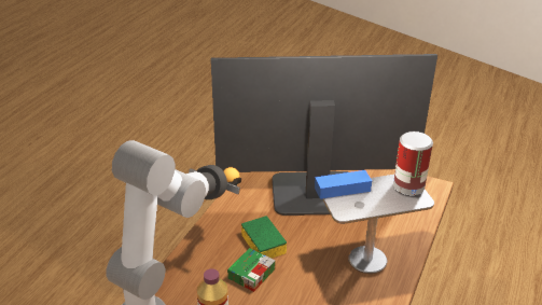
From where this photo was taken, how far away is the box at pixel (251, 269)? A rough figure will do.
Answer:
141 centimetres
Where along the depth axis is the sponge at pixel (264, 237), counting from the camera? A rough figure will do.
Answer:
148 centimetres
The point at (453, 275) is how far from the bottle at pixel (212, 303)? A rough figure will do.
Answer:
136 centimetres
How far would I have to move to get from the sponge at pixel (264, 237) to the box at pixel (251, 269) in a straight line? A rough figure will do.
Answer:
10 centimetres
